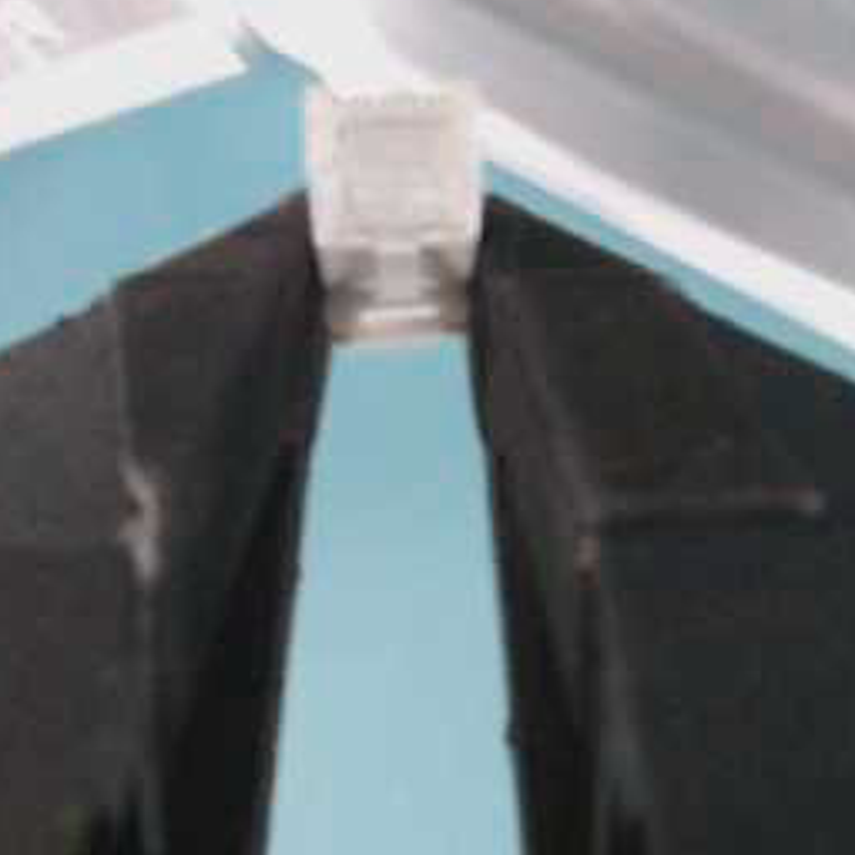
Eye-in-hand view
In this image, the depth of the small white plug is roughly 15cm.
From the image, the width of the small white plug is estimated at 1cm.
